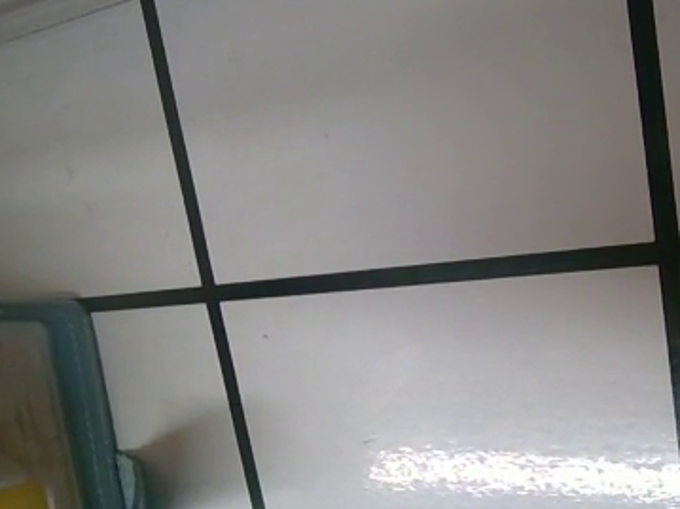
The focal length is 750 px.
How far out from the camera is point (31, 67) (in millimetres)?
188

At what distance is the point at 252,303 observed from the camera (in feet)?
0.548

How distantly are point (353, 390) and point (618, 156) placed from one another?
0.239ft

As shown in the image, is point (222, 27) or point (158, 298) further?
point (158, 298)

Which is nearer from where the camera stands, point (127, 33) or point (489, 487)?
point (489, 487)

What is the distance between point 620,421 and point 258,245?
0.082 metres

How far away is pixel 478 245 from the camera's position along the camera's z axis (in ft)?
0.449

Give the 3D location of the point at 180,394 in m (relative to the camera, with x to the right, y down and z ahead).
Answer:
(-0.038, 0.034, 0.184)

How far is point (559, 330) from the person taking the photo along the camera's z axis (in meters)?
0.131

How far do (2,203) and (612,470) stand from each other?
0.535 feet

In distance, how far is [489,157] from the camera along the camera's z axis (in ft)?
0.434

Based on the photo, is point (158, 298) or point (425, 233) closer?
point (425, 233)

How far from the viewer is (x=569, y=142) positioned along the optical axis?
0.409 ft

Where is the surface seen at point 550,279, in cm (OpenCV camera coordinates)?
(3.8, 0.4, 13.1)

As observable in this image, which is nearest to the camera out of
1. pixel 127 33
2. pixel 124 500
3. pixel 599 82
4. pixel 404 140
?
pixel 599 82

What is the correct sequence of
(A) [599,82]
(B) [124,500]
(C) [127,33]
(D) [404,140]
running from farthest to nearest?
(B) [124,500] > (C) [127,33] > (D) [404,140] > (A) [599,82]

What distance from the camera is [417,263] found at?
0.473 ft

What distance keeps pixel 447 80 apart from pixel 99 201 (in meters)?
0.094

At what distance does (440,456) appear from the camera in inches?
5.90

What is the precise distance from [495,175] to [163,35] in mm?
79

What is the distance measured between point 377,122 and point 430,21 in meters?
0.021

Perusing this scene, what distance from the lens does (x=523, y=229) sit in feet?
0.432

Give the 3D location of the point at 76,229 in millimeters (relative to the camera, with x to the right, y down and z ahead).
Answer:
(-64, -6, 192)
